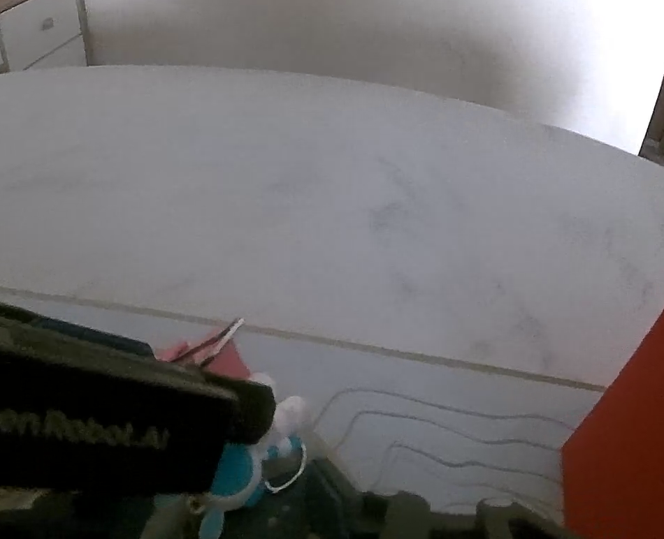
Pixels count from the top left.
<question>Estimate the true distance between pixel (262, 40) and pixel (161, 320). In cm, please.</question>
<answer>The real-world distance between pixel (262, 40) and pixel (161, 320) is approximately 92.0cm.</answer>
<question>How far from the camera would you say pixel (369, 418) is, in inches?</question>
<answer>The z-distance from the camera to pixel (369, 418) is 7.4in.</answer>
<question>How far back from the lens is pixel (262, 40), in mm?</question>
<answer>Seen from the camera, pixel (262, 40) lies at a depth of 988mm.</answer>
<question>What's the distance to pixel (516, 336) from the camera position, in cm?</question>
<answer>Measured from the camera, pixel (516, 336) is 22.8cm away.</answer>
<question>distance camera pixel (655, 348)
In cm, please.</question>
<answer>Looking through the camera, pixel (655, 348) is about 13.1cm away.</answer>
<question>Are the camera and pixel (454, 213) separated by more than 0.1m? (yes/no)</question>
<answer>Yes.</answer>
